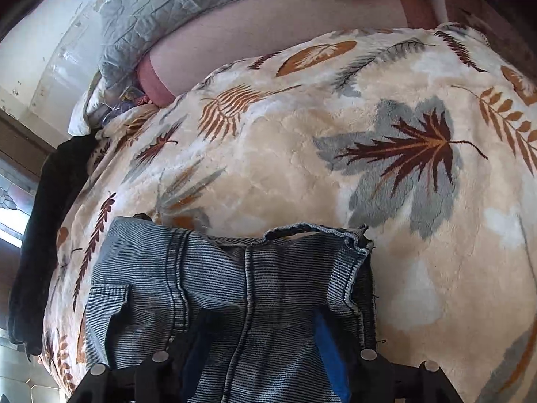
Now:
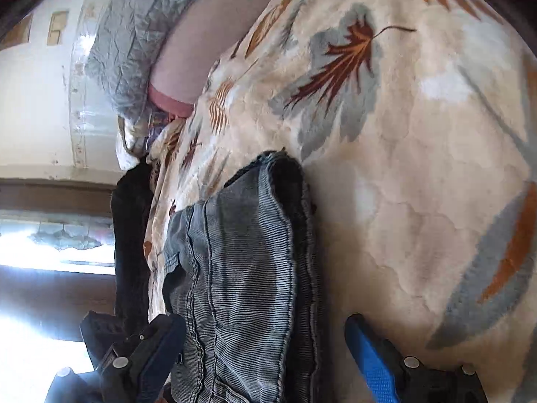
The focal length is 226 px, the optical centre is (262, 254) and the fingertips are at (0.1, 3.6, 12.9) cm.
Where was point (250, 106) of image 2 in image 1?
[287, 132]
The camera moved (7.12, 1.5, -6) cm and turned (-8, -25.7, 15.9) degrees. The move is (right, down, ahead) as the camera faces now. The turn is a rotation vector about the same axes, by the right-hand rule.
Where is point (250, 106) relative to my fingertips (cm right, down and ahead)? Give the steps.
Same point in image 1: (287, 132)
Lens distortion: large, but it has little effect on this depth
With the camera's turn undone = (287, 132) rotated by (8, 25.7, -15.9) degrees = (359, 48)
Shift in x = 359 - 250 = 109 px
Pixels from centre = 359 - 262 = 97 px
Depth = (focal length * move right - pixels from centre * move ahead) / shift = (226 * 7.12 - 97 * (-6)) / 109 = (1609.12 - (-582)) / 109 = 2191.12 / 109 = 20.1 cm
Right of the camera ~ -1.3 cm
Down from the camera ~ -15.6 cm
From the fingertips = (right, down, depth) - fingertips = (-1.3, -15.6, 20.1) - (0.1, 3.6, 12.9) = (-1.4, -19.2, 7.2) cm
Would the fingertips close on that exact spot? no
